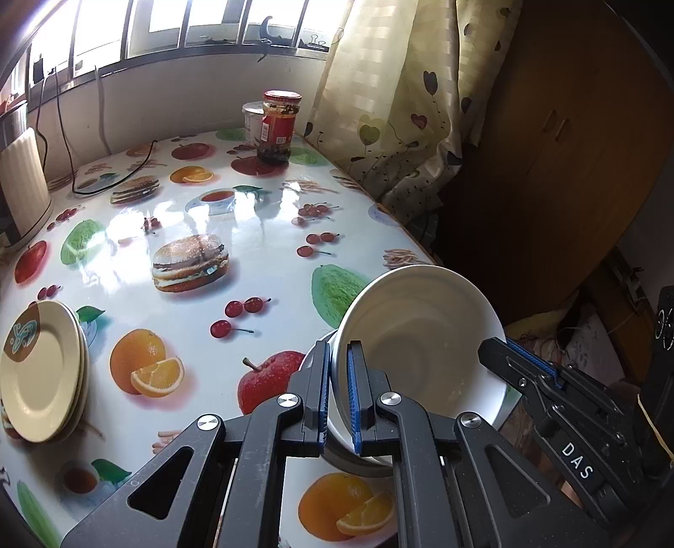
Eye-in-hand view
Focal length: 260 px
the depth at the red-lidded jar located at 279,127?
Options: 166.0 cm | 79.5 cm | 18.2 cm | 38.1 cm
38.1 cm
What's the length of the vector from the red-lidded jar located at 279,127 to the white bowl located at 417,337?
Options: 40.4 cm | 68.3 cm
40.4 cm
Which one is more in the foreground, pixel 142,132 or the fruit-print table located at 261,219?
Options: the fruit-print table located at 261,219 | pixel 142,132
the fruit-print table located at 261,219
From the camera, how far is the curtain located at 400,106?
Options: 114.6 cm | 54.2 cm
54.2 cm
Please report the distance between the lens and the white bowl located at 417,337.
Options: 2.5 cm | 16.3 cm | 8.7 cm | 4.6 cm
16.3 cm
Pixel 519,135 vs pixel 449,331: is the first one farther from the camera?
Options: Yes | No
Yes
